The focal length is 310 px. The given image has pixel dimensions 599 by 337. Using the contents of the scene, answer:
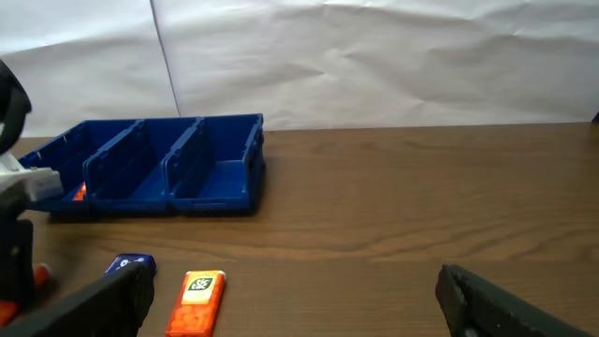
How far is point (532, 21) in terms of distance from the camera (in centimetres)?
46.6

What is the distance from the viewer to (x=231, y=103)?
1.807 ft

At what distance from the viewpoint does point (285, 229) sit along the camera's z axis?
36.6 cm

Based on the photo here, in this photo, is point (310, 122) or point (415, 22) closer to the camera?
point (415, 22)

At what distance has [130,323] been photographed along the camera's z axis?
86mm

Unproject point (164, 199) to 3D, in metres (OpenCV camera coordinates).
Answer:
(-0.160, 0.034, 0.367)

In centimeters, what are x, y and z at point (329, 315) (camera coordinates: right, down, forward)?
(2.8, 12.6, 26.6)

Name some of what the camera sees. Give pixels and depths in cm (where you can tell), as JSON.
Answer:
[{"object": "tray", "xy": [216, 188], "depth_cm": 43.1}, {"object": "blue candy", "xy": [137, 258]}, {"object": "loose orange box", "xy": [195, 301], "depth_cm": 27.1}]

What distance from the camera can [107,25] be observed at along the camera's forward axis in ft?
1.664

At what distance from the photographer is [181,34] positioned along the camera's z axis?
50.2 cm

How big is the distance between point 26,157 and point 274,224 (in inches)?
12.48

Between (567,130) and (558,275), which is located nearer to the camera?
(558,275)

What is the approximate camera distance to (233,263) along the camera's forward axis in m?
0.323

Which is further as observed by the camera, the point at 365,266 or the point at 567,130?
the point at 567,130

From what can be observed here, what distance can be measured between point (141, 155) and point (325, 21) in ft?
1.124

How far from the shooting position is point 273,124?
56.5cm

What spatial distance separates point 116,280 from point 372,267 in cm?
27.1

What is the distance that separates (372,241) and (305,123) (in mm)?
281
